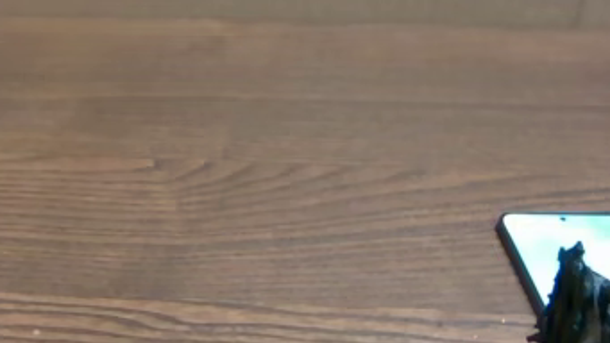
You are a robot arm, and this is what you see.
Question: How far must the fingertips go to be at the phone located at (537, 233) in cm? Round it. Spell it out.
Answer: Thirty centimetres

